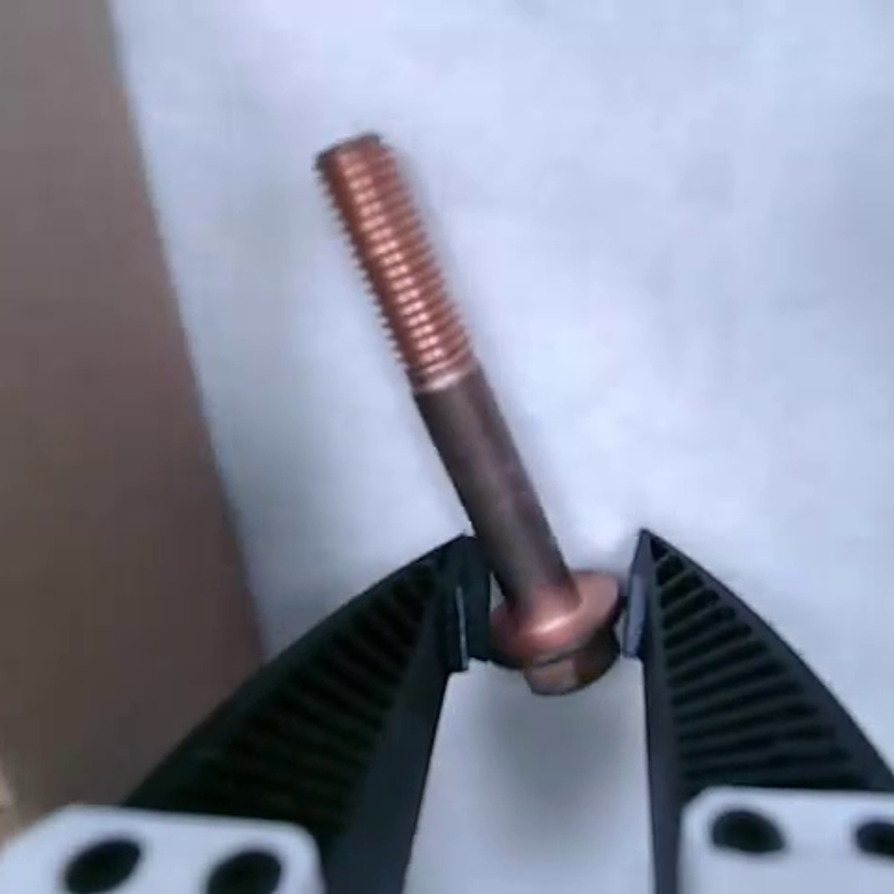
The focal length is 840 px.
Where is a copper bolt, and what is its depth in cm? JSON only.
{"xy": [464, 419], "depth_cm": 12.0}
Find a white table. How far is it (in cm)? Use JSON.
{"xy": [829, 282], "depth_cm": 11.7}
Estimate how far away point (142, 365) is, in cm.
11.4
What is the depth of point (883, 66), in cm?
10.5
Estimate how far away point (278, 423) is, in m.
0.131
